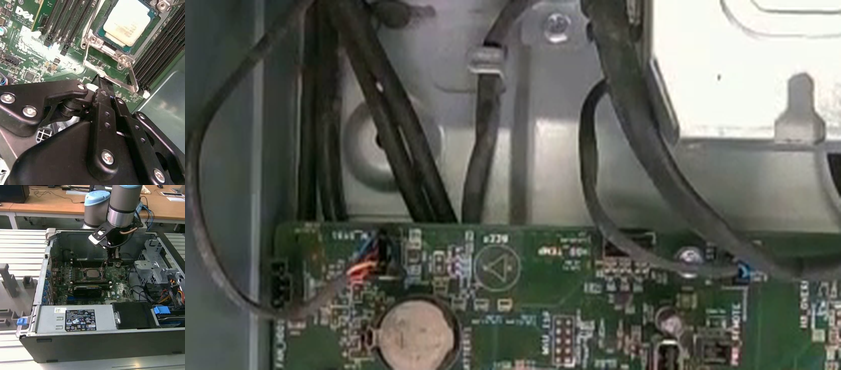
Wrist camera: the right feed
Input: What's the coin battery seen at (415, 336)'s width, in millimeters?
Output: Probably around 22 mm.
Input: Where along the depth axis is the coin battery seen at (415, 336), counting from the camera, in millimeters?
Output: The depth is 208 mm.
